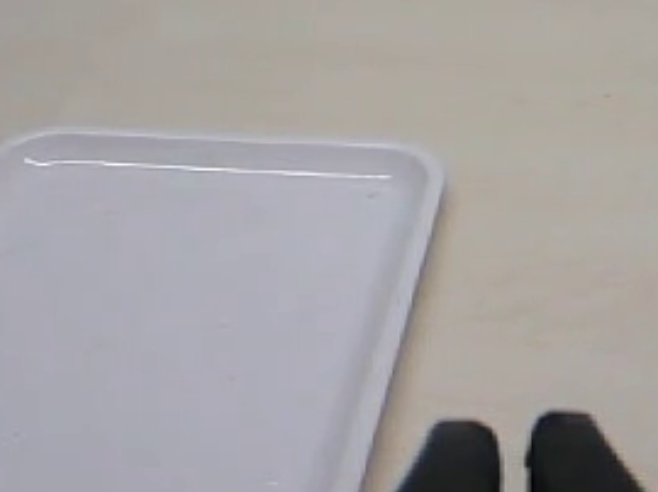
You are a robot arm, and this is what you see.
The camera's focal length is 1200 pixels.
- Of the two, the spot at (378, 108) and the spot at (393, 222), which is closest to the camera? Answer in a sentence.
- It's the spot at (393, 222).
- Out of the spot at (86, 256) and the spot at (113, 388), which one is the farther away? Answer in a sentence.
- The spot at (86, 256) is the more distant one.
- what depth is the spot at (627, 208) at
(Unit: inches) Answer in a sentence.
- It's 19.0 inches away.
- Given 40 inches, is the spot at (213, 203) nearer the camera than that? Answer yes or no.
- yes
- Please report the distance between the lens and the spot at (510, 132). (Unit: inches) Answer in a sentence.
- I'd estimate 21.3 inches.
